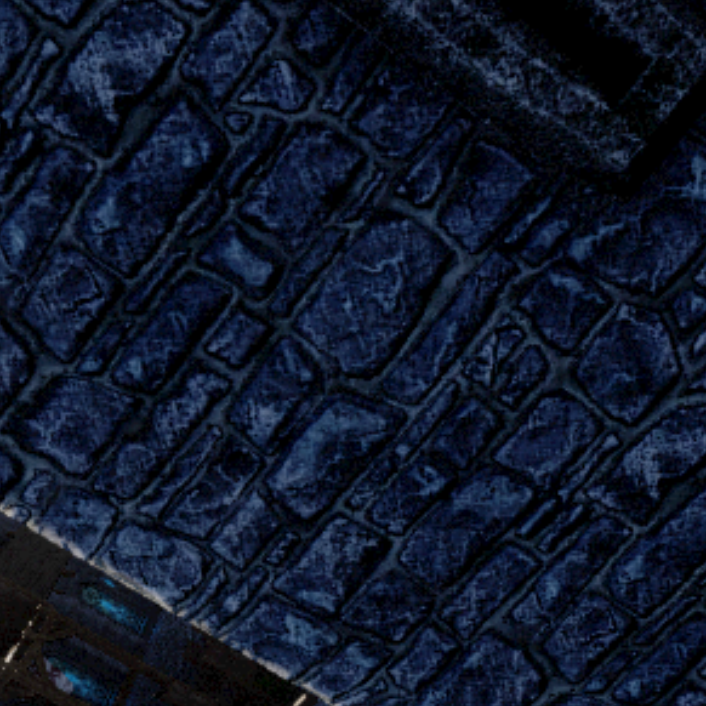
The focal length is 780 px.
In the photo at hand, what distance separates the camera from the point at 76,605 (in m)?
42.2

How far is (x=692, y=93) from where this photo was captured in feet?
11.4

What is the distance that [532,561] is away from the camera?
15.4ft

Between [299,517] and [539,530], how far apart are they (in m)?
1.40

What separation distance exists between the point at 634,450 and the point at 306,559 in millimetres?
1999

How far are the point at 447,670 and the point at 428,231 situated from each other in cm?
278

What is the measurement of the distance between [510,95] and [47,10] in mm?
2263

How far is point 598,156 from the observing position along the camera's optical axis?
3.60 m

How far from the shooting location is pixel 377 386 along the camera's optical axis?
4.32 meters

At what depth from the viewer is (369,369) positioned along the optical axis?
4282mm

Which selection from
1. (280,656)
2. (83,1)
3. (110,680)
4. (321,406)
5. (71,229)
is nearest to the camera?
(83,1)

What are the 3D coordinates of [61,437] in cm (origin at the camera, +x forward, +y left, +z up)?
(451, 162, -45)

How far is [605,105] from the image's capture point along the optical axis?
347 centimetres

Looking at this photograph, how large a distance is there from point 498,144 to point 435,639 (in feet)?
9.87

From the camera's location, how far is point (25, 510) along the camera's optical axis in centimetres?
484

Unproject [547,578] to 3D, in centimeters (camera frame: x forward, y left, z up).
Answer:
(474, -116, -131)

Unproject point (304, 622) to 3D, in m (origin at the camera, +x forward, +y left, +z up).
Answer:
(4.93, 0.28, -1.59)

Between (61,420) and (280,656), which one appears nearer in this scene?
(61,420)

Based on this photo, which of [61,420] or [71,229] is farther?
[61,420]

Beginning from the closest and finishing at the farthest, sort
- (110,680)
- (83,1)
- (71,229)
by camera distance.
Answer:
(83,1) < (71,229) < (110,680)

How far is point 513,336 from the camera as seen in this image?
4.17m

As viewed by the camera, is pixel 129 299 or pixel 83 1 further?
pixel 129 299

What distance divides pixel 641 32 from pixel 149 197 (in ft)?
8.29
